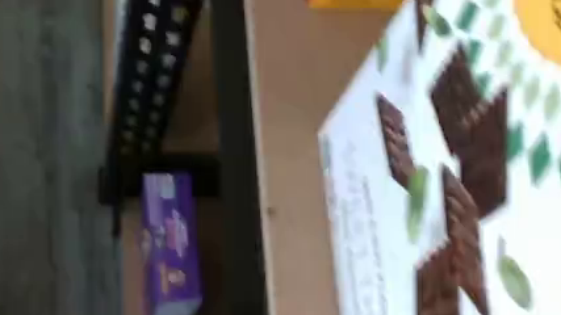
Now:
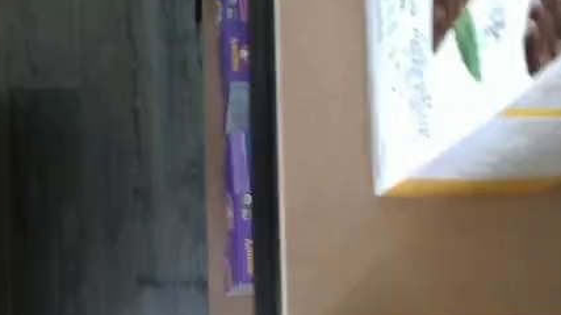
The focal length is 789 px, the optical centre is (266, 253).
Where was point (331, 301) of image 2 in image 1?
out of view
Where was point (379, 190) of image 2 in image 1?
out of view
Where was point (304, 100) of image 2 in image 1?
out of view
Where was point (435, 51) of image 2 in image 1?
out of view
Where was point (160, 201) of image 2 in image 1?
out of view
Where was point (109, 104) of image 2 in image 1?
out of view
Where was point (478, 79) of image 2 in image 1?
out of view
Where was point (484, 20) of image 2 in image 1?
out of view
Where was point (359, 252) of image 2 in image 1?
out of view
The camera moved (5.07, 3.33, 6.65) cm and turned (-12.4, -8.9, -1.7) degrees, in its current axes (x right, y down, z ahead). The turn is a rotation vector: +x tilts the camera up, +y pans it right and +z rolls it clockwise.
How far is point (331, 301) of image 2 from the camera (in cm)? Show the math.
Match in image 1: out of view, so can't triangulate
Estimated depth ≈ 24.2 cm
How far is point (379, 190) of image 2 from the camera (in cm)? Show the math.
Match in image 1: out of view, so can't triangulate
Estimated depth ≈ 24.3 cm
